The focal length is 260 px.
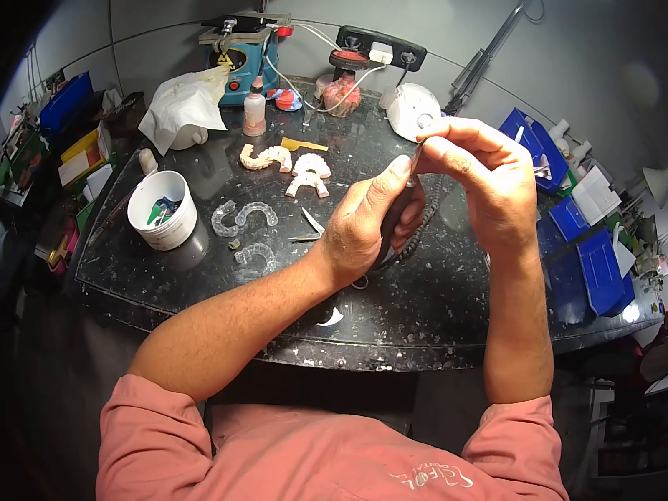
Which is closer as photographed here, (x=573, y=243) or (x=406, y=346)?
(x=406, y=346)

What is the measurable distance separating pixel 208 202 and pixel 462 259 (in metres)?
0.408

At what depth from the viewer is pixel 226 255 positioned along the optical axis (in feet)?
1.041

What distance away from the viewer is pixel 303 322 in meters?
0.301

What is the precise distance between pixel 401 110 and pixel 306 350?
464 mm

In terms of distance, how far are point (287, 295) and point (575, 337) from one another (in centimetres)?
59.8

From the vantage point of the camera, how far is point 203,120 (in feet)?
1.046

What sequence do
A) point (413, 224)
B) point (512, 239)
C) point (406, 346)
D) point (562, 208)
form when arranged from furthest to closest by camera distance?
1. point (562, 208)
2. point (406, 346)
3. point (413, 224)
4. point (512, 239)

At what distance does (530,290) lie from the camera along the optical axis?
0.178 meters

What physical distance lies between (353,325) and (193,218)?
258 mm

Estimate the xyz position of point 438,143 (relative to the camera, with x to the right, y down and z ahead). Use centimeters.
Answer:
(7.0, -7.5, 15.7)

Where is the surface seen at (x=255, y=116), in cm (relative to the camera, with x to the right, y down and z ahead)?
(-14.2, -22.8, 38.4)

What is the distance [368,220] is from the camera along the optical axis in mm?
187

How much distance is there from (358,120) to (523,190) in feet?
1.382

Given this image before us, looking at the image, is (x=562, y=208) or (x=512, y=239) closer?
(x=512, y=239)

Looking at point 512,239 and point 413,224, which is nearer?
point 512,239

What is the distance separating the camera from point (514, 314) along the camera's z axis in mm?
198

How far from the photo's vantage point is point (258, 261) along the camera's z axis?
1.065 ft

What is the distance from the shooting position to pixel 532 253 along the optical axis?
0.168 m

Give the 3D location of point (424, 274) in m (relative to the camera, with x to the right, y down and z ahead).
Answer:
(0.131, 0.035, 0.356)

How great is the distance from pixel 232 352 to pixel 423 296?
25.7 cm

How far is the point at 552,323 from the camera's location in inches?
13.96

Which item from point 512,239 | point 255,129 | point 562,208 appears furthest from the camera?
point 562,208
